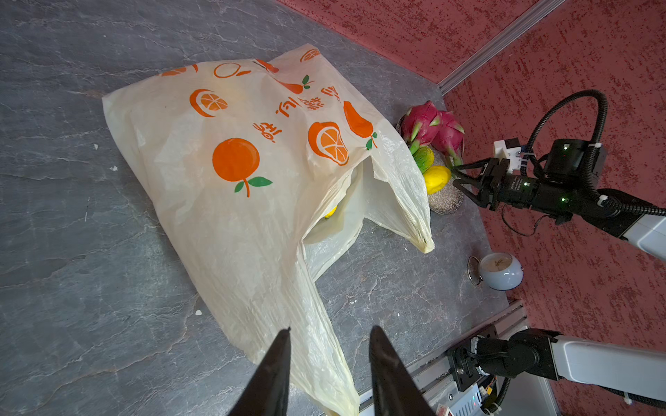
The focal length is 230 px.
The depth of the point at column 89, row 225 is 24.1 centimeters.
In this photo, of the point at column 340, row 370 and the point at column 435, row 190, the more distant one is the point at column 435, row 190.
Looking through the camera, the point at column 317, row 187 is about 21.9 centimeters away.
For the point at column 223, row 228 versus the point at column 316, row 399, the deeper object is the point at column 223, row 228.
